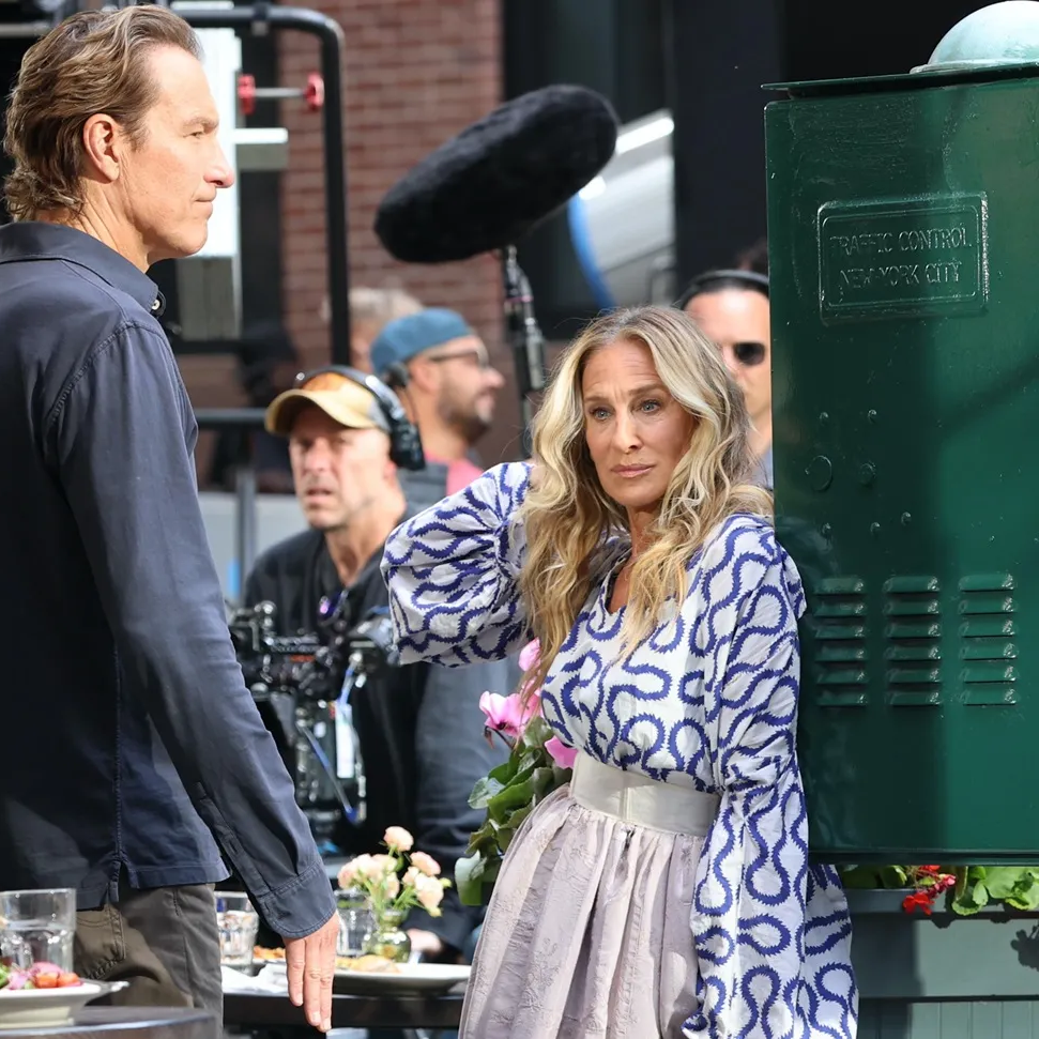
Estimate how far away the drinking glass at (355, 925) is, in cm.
893.7
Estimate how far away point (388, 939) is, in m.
8.914
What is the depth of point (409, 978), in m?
8.531
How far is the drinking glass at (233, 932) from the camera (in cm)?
901.6
